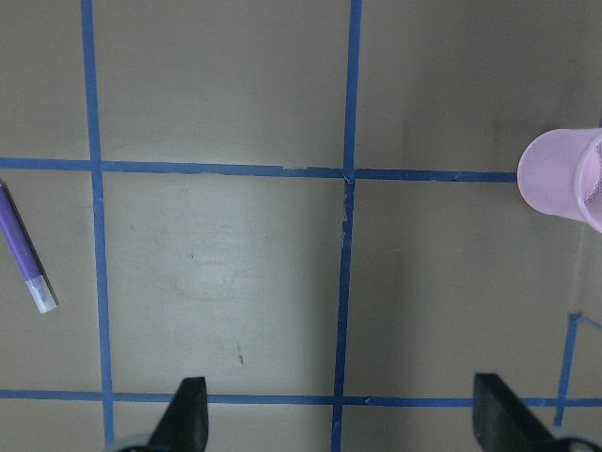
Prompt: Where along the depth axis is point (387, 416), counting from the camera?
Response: ~47.0 centimeters.

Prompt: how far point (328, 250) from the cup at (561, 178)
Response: ~21.0 centimeters.

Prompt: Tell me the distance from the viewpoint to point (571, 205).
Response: ~34.2 centimeters.

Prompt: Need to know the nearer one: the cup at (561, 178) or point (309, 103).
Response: The cup at (561, 178).

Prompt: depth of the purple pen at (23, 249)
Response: ~41.8 centimeters.

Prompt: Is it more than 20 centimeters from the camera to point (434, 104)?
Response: Yep.

